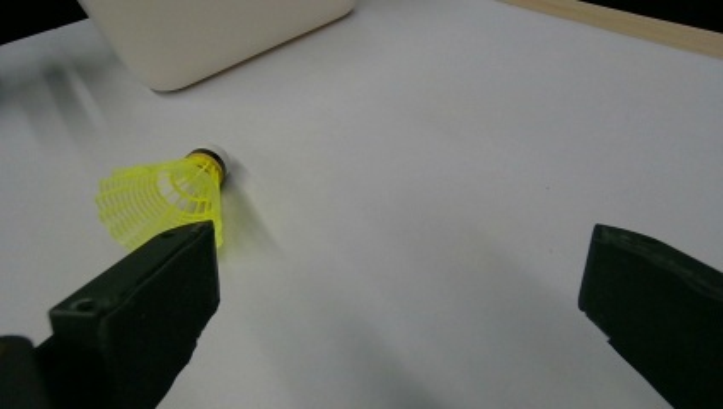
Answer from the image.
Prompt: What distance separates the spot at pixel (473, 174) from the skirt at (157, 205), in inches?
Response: 7.5

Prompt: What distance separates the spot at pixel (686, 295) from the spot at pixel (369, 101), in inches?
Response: 10.1

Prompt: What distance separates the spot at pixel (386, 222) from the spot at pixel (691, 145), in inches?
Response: 7.5

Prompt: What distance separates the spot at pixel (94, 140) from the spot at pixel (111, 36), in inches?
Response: 3.3

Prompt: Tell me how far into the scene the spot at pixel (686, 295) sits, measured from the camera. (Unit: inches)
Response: 2.5

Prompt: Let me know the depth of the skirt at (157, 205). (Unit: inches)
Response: 8.6

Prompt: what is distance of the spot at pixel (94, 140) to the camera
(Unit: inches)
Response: 11.9

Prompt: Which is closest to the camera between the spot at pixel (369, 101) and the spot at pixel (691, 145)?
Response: spot at pixel (691, 145)

